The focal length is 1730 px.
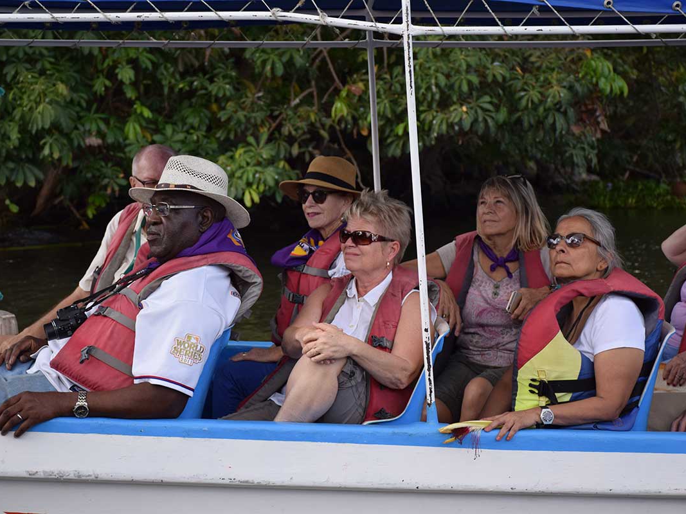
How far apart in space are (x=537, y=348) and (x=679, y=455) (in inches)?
24.9

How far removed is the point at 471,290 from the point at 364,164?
24058mm

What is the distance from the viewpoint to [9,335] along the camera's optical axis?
847cm

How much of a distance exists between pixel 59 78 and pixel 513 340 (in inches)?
367

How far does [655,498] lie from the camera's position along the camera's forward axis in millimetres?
5632

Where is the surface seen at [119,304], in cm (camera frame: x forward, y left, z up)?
(612, 79, -17)

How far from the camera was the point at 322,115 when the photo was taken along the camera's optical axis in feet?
61.7

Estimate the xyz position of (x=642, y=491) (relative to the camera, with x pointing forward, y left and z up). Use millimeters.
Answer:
(5561, -959, -750)

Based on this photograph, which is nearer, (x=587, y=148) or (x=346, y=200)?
(x=346, y=200)

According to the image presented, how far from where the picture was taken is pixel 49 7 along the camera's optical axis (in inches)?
276

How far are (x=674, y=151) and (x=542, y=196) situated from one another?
322cm

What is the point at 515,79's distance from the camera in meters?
18.1

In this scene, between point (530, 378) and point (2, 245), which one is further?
point (2, 245)

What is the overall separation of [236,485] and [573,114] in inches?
553

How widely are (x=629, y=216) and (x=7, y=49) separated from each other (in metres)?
23.2

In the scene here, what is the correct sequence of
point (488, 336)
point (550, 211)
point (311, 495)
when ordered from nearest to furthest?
1. point (311, 495)
2. point (488, 336)
3. point (550, 211)

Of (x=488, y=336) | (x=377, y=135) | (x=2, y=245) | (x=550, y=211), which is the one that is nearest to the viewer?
(x=488, y=336)

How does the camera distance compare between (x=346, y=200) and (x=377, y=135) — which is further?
(x=377, y=135)

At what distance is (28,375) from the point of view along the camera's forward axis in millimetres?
6301

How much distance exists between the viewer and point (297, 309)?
24.4ft

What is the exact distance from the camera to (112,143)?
1788cm

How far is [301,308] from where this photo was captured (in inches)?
285

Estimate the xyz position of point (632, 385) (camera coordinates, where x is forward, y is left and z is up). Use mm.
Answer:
(5651, -943, -419)
